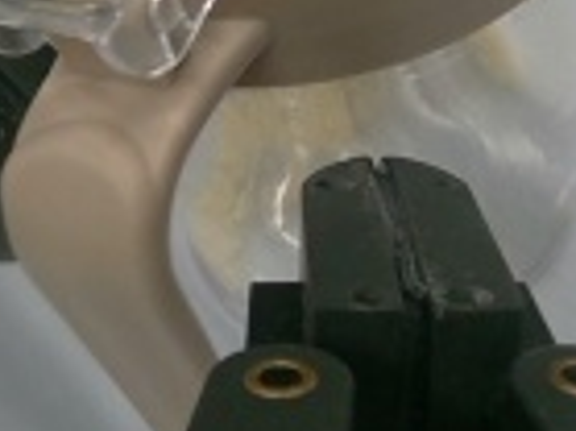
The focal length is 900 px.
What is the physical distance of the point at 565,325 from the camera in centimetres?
15.7

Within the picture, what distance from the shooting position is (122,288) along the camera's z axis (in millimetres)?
81

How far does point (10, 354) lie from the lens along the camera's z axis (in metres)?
0.181

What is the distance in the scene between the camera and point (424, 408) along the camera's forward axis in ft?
0.253

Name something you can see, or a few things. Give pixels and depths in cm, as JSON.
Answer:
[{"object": "beige handle", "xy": [97, 238], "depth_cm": 7.7}]

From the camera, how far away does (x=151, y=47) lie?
0.253 ft

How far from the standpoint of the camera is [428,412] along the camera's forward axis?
3.01 inches

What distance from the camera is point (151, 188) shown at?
76mm
